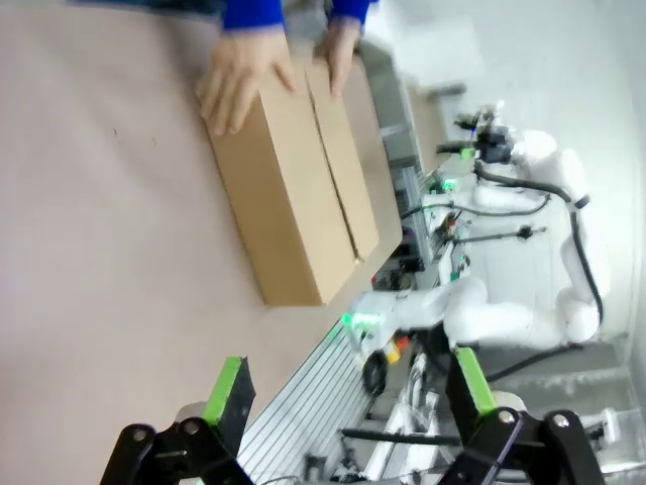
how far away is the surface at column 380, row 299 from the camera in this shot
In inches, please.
Close to 41.3 in.
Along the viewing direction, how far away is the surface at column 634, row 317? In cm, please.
Close to 278.3 cm.
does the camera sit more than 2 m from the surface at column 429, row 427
No.
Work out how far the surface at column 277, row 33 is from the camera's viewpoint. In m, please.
The camera is 0.390 m from the surface at column 277, row 33.
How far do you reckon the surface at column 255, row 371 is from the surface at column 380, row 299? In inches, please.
Around 23.6 in.
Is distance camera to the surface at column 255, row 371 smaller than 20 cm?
No.
